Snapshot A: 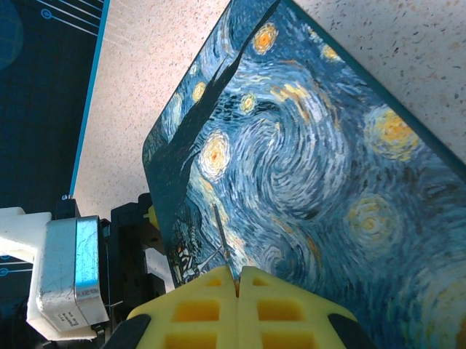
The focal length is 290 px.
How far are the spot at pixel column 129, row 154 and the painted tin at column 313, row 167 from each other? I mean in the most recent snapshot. about 34.7cm
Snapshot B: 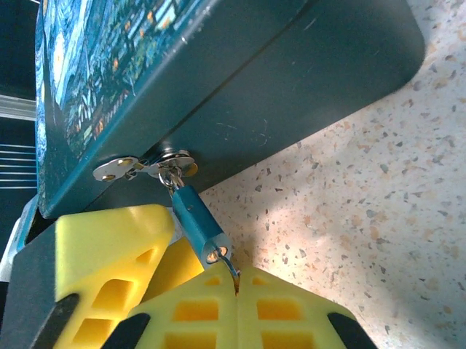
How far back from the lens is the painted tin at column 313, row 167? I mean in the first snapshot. about 9.4cm
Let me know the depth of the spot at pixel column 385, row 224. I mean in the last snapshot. about 9.3cm
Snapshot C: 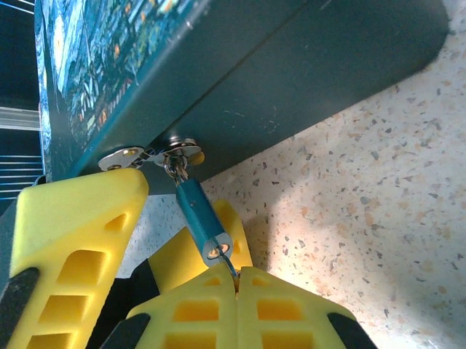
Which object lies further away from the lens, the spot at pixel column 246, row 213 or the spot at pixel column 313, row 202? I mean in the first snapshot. the spot at pixel column 246, row 213
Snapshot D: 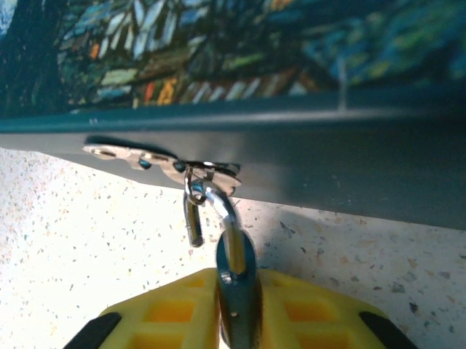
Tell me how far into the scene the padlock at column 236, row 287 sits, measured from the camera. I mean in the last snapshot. about 7.0cm
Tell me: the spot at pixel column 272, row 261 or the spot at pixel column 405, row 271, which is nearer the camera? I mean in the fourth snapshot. the spot at pixel column 405, row 271
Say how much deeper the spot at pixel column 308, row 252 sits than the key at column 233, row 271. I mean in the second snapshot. about 2.7cm
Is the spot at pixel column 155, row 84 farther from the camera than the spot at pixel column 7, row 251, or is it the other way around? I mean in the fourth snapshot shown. the spot at pixel column 7, row 251
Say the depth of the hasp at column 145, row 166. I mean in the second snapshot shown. about 10.1cm
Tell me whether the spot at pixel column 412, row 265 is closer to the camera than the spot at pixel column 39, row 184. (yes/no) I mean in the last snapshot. yes
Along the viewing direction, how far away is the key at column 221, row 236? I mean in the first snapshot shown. about 12.3cm
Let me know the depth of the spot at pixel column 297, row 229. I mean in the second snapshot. about 11.8cm
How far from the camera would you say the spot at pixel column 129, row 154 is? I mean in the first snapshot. about 39.5cm
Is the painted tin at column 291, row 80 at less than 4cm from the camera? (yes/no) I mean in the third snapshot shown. no
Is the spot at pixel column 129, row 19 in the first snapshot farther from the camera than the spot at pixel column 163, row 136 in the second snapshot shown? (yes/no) yes
